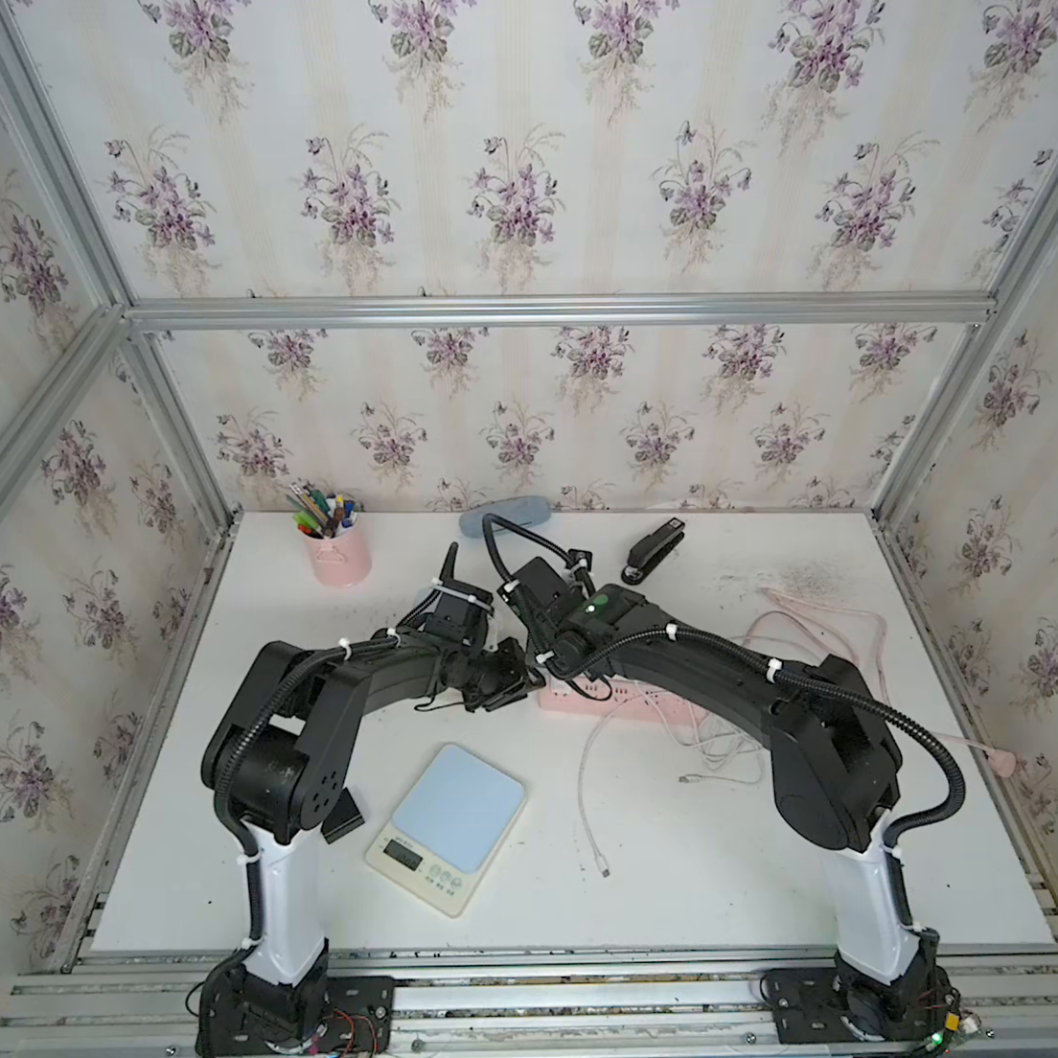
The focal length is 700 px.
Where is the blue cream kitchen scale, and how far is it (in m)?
(439, 843), 0.835 m
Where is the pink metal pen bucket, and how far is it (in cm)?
(344, 559), 105.2 cm
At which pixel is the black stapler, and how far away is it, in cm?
(655, 546), 112.4 cm
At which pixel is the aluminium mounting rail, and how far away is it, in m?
(458, 1008), 0.755 m
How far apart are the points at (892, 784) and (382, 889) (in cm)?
57.8
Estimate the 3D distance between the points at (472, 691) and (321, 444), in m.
0.531
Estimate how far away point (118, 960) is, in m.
0.798
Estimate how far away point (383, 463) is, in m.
1.182
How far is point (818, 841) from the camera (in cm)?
54.8
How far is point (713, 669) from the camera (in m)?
0.574
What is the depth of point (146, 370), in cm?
99.2
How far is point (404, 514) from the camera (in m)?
1.241
